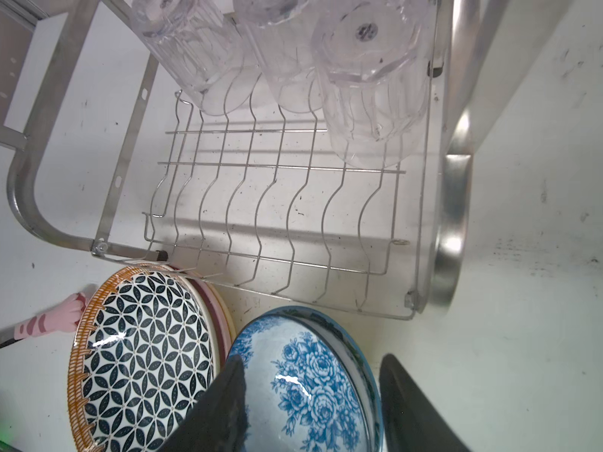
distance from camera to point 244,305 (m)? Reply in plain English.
Relative to the camera, point 244,305 sits at a depth of 0.29 m.
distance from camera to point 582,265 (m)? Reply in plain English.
Relative to the camera, point 582,265 sits at a depth of 0.20 m.
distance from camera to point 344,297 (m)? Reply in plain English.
Relative to the camera, point 344,297 sits at a depth of 0.25 m.
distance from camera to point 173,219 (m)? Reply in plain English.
Relative to the camera, point 173,219 sits at a depth of 0.34 m.
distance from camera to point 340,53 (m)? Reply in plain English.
Relative to the camera, point 340,53 sits at a depth of 0.15 m.
